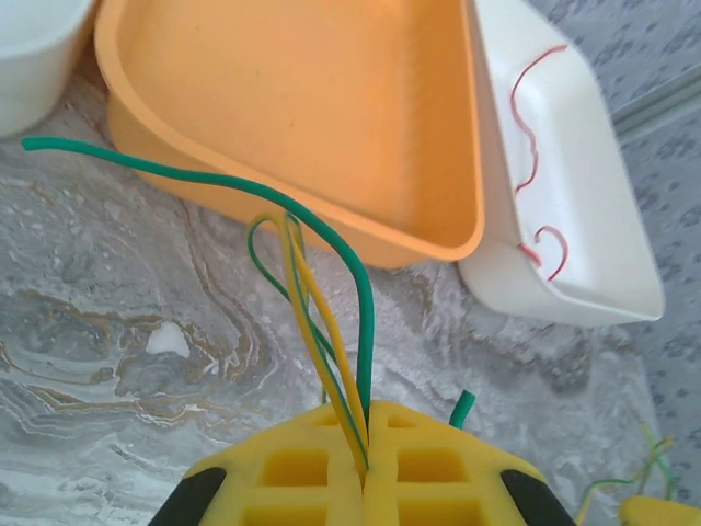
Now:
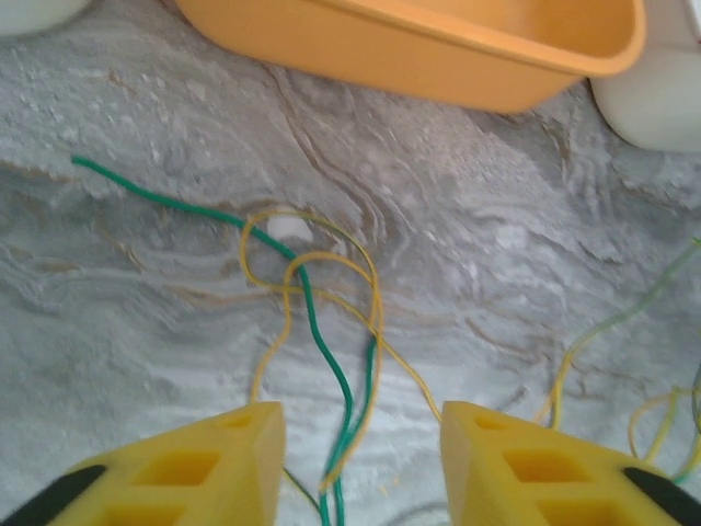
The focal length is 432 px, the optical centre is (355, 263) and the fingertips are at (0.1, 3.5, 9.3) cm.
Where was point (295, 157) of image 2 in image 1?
[189, 280]
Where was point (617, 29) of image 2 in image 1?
[465, 225]
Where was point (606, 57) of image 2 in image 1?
[454, 246]
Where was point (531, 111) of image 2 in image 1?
[404, 267]
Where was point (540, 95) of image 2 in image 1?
[408, 260]
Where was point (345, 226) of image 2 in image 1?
[222, 347]
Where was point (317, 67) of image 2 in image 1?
[224, 212]
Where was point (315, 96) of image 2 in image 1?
[220, 230]
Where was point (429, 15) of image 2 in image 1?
[315, 203]
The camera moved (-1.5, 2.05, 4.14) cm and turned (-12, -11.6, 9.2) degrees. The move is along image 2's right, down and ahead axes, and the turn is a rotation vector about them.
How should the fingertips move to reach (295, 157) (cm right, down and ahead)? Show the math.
In image 1: (189, 280)
Lens distortion: small
Corrected for the turn = (189, 280) rotated by (12, 11.6, -9.2) degrees = (280, 209)
Disparity in y = 209 - 157 = 52 px
Pixels from centre = 209 - 263 = -54 px
Depth = (focal length × move down - pixels from centre × move ahead) / disparity = (432 × 2.05 - (-54) × 4.14) / 52 = (885.6 - (-223.56)) / 52 = 1109.16 / 52 = 21.3 cm
Right of the camera = (x - centre x) × depth / focal length = (295 - 355) × 21.3 / 432 = -3.0 cm
Down from the camera = (y - centre y) × depth / focal length = (157 - 263) × 21.3 / 432 = -5.2 cm
From the fingertips = (right, down, depth) - fingertips = (-3.0, -5.2, 21.3) - (0.1, 3.5, 9.3) = (-3.1, -8.7, 12.0) cm
Is that point where the fingertips would close? no
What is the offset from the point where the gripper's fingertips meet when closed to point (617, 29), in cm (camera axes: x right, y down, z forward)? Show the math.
In image 1: (465, 225)
Lens distortion: small
Corrected for the turn = (465, 225) rotated by (12, 11.6, -9.2) degrees = (556, 97)
Disparity in y = 97 - 29 = 68 px
Pixels from centre = 97 - 263 = -166 px
Depth = (focal length × move down - pixels from centre × move ahead) / disparity = (432 × 2.05 - (-166) × 4.14) / 68 = (885.6 - (-687.24)) / 68 = 1572.84 / 68 = 23.1 cm
Right of the camera ≈ 14.2 cm
Down from the camera ≈ -12.8 cm
From the fingertips = (right, down, depth) - fingertips = (14.2, -12.8, 23.1) - (0.1, 3.5, 9.3) = (14.1, -16.3, 13.8) cm
Is that point where the fingertips would close? no
